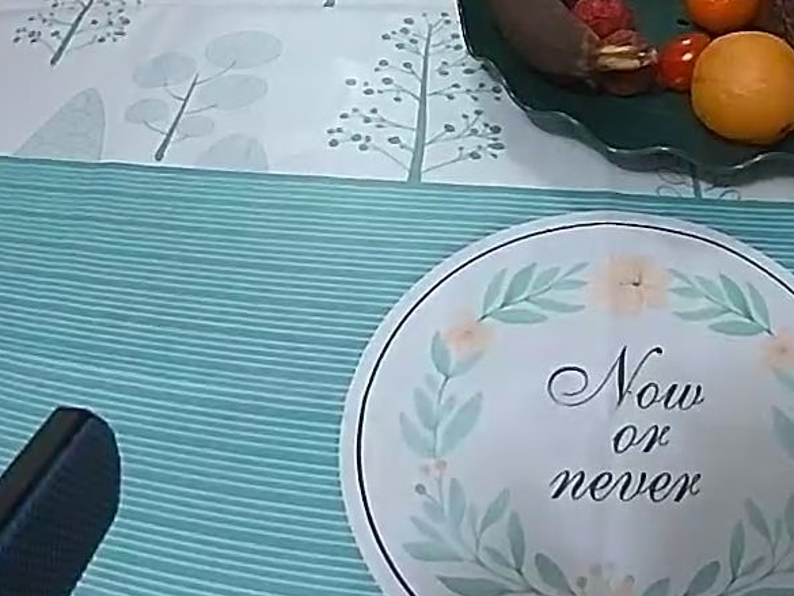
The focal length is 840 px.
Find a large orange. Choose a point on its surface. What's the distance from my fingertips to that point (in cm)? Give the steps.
Where the fingertips would meet: at (457, 399), depth: about 13.1 cm
Large orange: at (747, 91), depth: about 34.8 cm
Forward = object depth - fingertip depth = 34.8 - 13.1 = 21.7 cm
Right of the fingertips: about 12.6 cm
Down from the fingertips: about -7.4 cm
Straight-line distance = sqrt(forward^2 + right^2 + down^2) = sqrt(21.7^2 + 12.6^2 + (-7.4)^2) = 26.2 cm
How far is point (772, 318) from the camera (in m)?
0.318
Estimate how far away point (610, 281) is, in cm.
33.4
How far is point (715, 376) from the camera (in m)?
0.302
